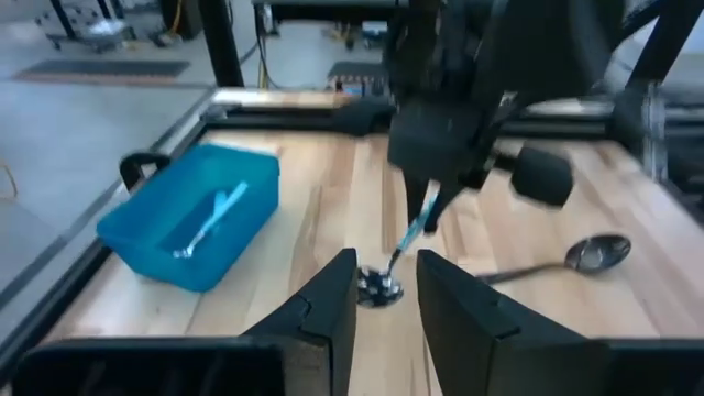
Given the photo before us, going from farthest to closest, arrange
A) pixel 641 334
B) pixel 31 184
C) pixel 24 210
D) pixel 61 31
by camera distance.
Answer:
pixel 61 31, pixel 31 184, pixel 24 210, pixel 641 334

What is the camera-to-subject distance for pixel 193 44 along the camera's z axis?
3.72 meters

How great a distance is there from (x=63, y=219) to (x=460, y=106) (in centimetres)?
209.5

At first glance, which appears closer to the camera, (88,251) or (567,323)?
(567,323)

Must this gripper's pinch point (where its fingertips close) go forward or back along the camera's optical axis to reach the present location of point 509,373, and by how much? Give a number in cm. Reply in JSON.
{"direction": "back", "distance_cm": 5.4}

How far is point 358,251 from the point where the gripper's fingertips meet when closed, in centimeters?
31.3

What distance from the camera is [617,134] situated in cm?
60.2

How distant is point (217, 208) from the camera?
0.46m

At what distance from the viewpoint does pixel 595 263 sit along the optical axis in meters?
0.38

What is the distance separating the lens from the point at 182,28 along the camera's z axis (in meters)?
3.78

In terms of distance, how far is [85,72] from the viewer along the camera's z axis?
3.15m

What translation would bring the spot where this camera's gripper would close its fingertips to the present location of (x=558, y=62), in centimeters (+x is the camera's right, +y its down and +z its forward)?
(8.5, -8.4, 5.6)

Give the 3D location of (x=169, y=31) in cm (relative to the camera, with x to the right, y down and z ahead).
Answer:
(-200.1, -183.7, 381.5)

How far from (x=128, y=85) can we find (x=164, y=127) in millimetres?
912

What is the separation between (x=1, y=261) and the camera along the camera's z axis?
4.942 ft

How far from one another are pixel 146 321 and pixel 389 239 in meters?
0.27

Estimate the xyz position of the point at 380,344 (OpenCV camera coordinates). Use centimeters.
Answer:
(2.3, 13.3, 33.0)

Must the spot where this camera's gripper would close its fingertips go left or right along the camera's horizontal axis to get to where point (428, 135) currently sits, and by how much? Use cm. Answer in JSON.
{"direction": "right", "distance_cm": 3.5}

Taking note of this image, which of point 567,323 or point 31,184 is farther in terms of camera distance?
point 31,184

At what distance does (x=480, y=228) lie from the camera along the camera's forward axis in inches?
17.65

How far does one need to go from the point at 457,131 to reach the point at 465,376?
169 millimetres

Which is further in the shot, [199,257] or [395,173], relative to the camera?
[395,173]

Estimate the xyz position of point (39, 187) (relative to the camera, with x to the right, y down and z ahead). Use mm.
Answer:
(-1699, -74, 1895)

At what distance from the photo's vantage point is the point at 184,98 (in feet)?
8.97

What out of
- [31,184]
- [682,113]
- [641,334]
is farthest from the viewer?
[31,184]

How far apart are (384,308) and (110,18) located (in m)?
4.99

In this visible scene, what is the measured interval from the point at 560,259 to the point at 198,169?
47.0 centimetres
